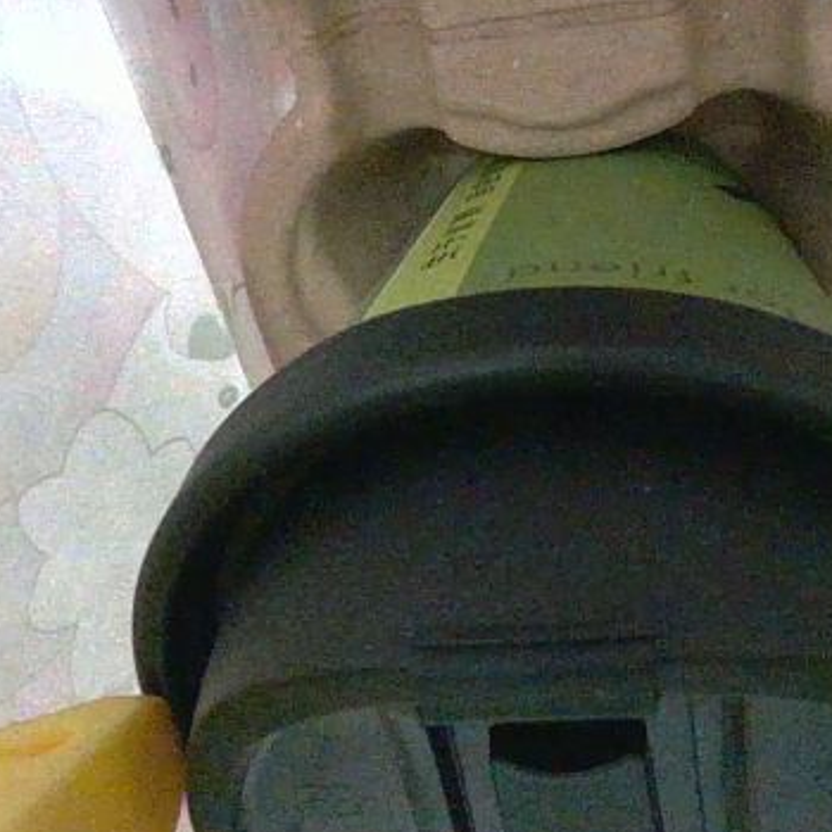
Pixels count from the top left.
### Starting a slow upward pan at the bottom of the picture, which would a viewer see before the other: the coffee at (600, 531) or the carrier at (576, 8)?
The coffee

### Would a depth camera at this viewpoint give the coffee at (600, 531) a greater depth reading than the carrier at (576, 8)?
No

